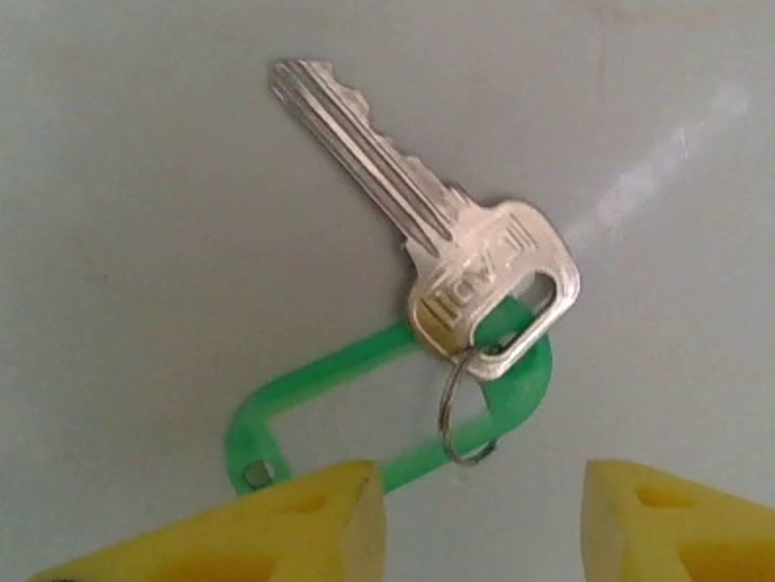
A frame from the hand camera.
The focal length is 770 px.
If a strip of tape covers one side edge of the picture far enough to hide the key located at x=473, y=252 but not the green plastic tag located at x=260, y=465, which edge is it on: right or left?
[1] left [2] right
2
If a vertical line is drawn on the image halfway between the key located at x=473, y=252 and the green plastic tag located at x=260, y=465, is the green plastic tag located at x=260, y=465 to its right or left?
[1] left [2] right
1
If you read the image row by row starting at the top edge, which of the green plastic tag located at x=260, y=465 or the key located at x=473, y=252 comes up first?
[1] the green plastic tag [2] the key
2
